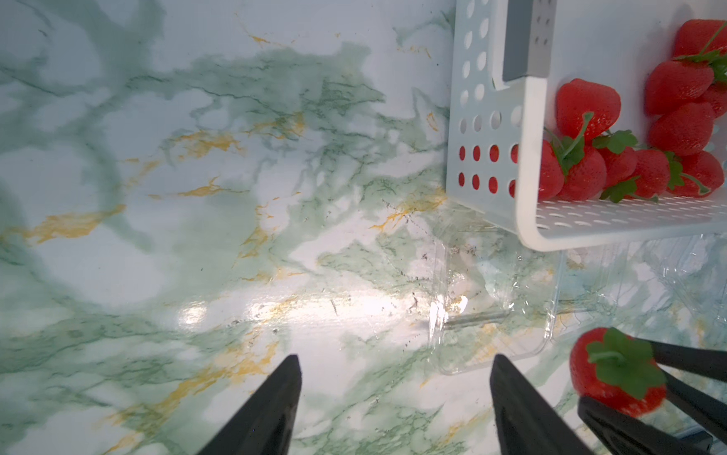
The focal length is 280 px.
### what is distance of pixel (540,372) to the camera
In cm, please.
25.9

### depth of pixel (265,16)
In cm, please.
14.2

### Could you estimate how far pixel (111,351) is from the camera? In cm, please.
16.1

### what depth is pixel (447,80) at
In cm, please.
17.5

### Pixel (265,16) from pixel (299,134), distance? In cm, please.
5.6

### So how far away from us is pixel (135,284) in this picture? In cm, please.
15.6

